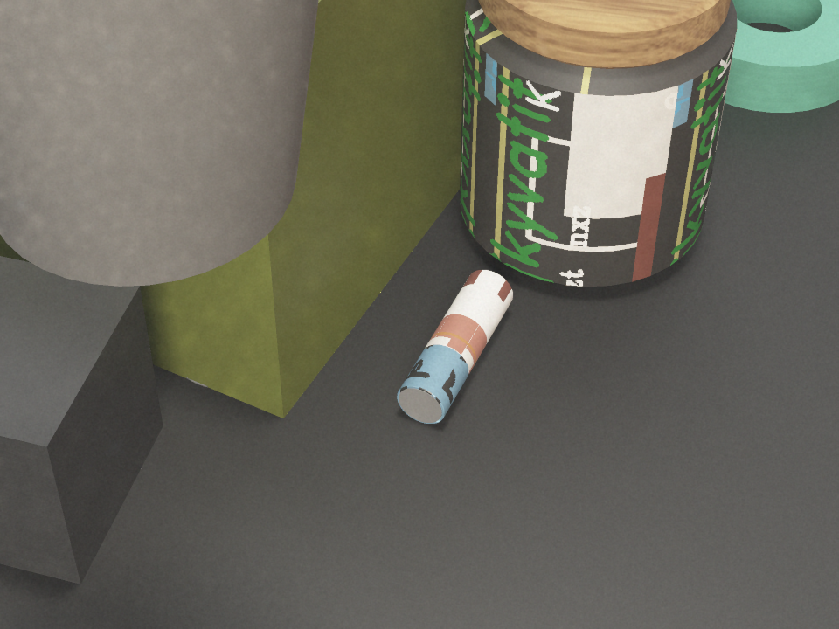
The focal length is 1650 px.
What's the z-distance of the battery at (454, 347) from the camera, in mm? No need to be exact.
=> 456 millimeters
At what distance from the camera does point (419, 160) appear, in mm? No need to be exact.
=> 482 millimeters
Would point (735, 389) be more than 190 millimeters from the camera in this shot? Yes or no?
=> yes
